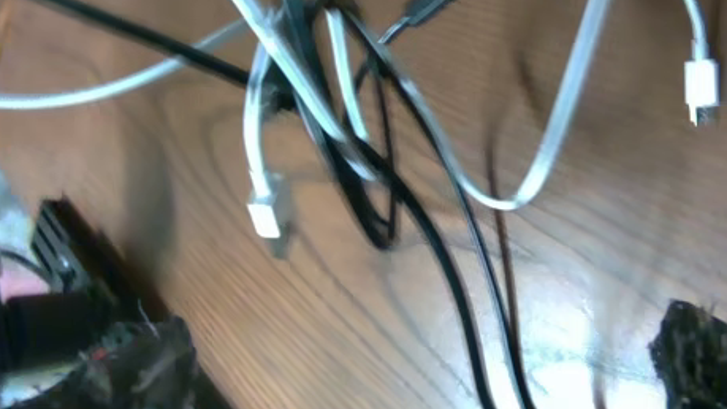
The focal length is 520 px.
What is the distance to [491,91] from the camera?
247 millimetres

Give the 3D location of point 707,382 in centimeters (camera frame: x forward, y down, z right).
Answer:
(7.7, 2.8, 5.4)

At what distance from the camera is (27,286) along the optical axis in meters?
0.565

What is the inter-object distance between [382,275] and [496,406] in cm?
9.0

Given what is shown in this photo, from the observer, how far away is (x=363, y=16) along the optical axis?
307 mm

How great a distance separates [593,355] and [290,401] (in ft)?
0.642

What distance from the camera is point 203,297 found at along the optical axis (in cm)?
40.3

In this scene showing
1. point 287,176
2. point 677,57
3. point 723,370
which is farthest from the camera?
point 287,176

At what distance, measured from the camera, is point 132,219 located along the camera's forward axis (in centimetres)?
48.8

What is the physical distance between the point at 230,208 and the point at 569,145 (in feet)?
0.829

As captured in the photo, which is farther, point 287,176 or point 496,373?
point 287,176

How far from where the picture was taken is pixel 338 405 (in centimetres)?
30.6

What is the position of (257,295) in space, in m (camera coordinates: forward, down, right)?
(0.361, 0.061, -0.071)

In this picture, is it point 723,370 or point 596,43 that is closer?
point 723,370

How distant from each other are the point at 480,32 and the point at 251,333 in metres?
0.246

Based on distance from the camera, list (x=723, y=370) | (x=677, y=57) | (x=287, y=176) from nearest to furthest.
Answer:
1. (x=723, y=370)
2. (x=677, y=57)
3. (x=287, y=176)

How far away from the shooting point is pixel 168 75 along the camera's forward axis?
1.510ft

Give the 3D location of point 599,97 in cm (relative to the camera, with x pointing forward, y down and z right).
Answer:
(21.2, -4.6, 10.3)

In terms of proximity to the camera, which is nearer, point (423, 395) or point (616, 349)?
point (616, 349)

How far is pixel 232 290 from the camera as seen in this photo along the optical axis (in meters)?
0.380

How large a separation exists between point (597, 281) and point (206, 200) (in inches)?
11.69

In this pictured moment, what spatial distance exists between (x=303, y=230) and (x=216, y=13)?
0.205 metres

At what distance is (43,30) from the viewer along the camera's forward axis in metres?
0.687
